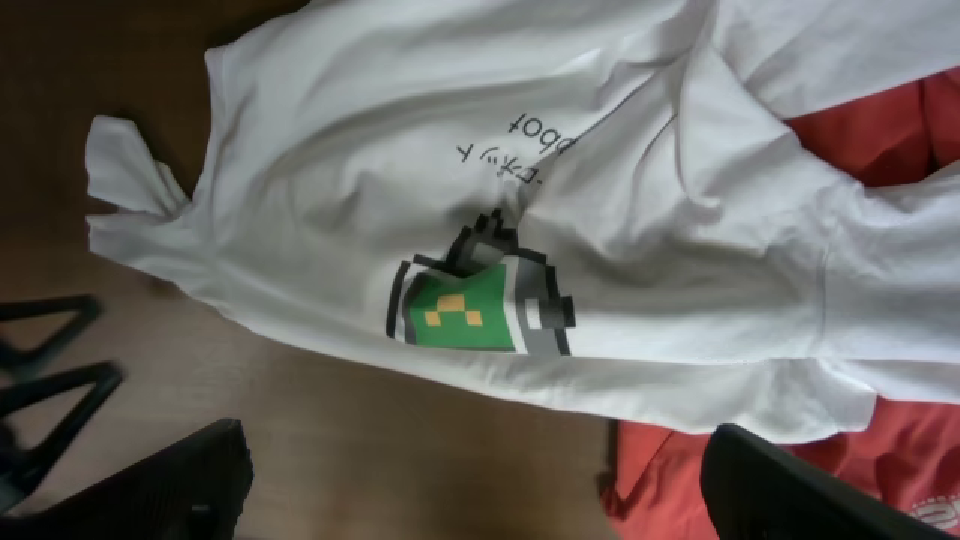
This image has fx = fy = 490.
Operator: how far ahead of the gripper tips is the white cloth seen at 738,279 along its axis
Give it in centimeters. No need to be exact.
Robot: Roughly 17 cm.
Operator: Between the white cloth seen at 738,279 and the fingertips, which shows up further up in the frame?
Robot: The white cloth seen at 738,279 is further up in the frame.
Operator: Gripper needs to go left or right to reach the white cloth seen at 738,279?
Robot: I'd say right.
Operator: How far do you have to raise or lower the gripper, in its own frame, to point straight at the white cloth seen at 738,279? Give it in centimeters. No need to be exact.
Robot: Shift 5 cm down.
